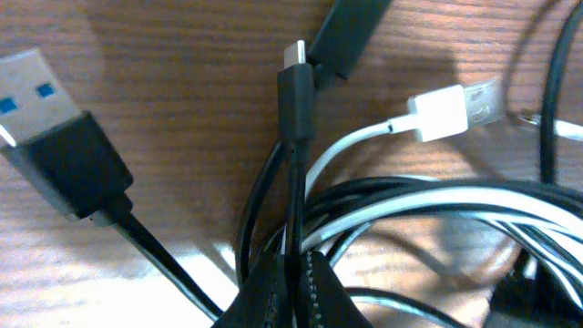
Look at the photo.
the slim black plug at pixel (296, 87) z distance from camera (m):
0.079
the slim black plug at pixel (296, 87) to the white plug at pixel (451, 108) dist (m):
0.054
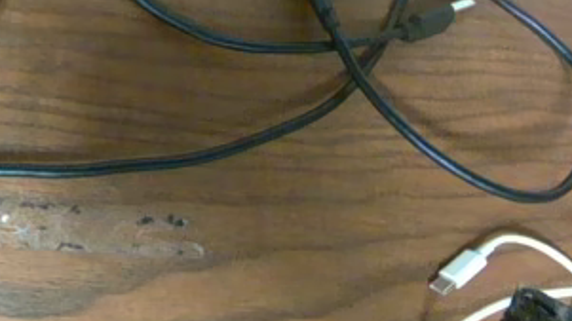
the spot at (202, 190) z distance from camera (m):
0.230
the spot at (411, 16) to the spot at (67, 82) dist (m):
0.147
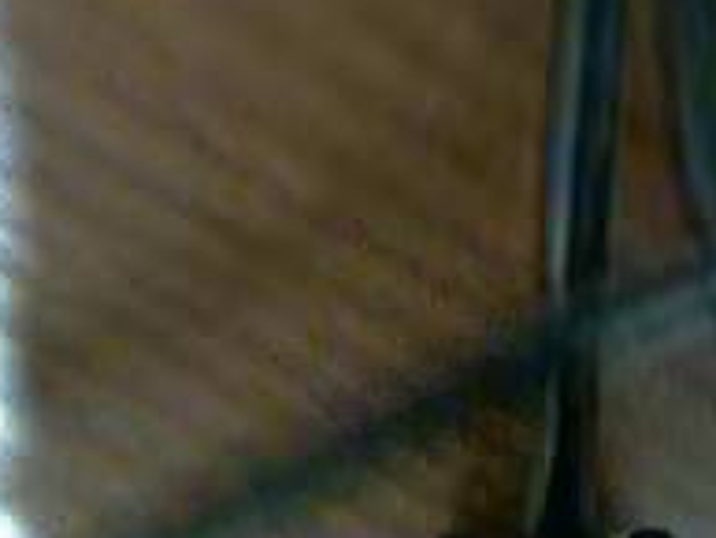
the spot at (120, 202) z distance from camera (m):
0.085
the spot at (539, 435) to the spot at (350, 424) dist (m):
0.014
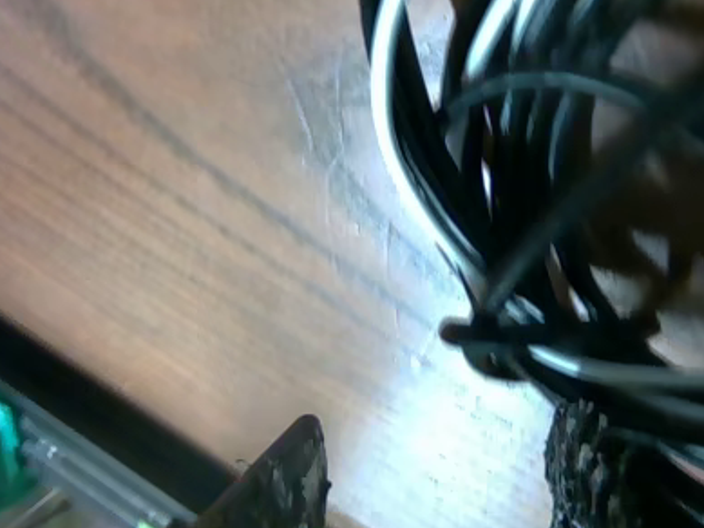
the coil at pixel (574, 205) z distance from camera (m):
0.097
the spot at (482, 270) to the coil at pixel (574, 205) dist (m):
0.019
